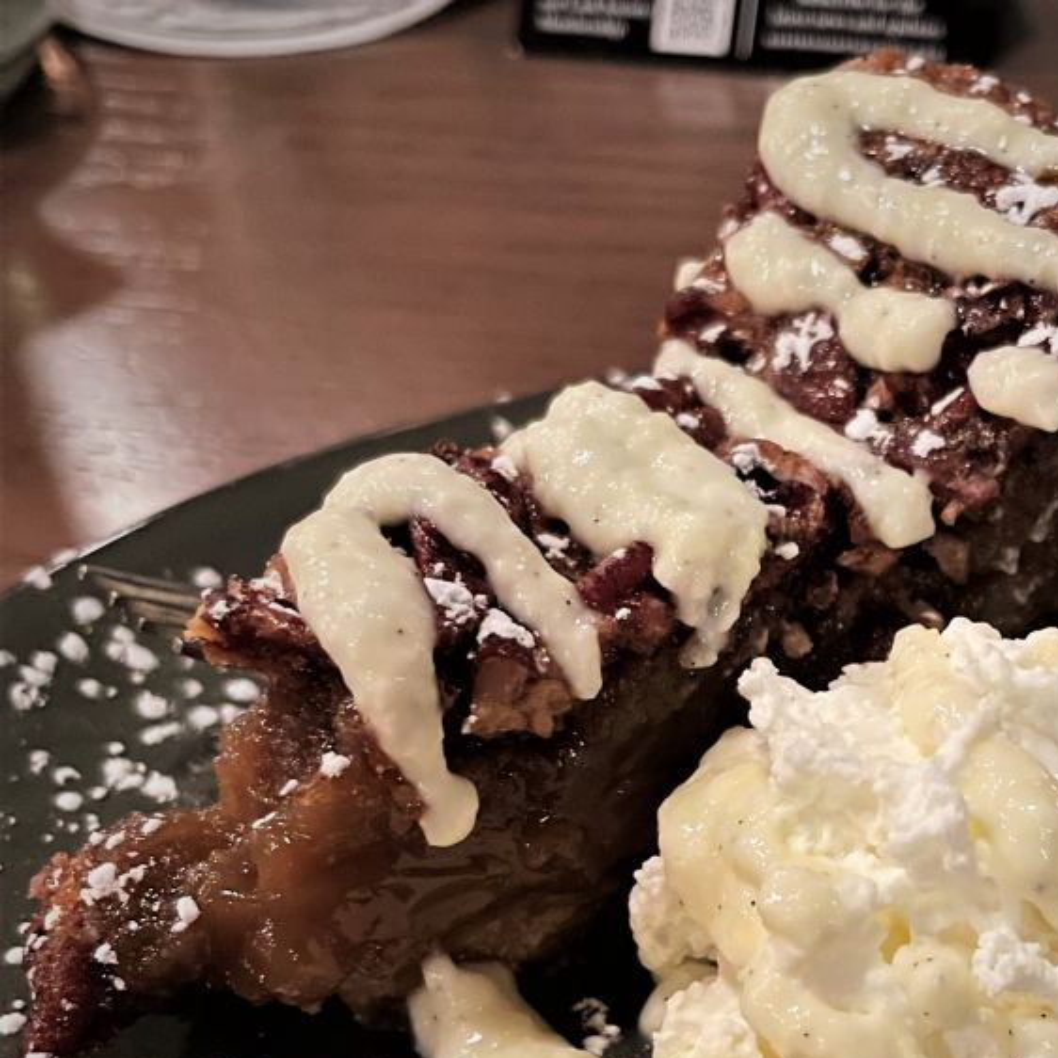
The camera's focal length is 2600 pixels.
viewer distance to the spot at (996, 938) = 218 millimetres
Distance (the metal fork seen at (145, 597), the whipped cream dollop seen at (1045, 944)) = 111 millimetres
direct distance the slice of pecan pie seen at (723, 535)–the spot at (996, 938) = 44 millimetres
depth reading for the whipped cream dollop seen at (1045, 944) = 223 millimetres
lens-to-slice of pecan pie seen at (723, 535) distance = 230 millimetres
the metal fork seen at (145, 597) vs the spot at (962, 706) closest = the spot at (962, 706)
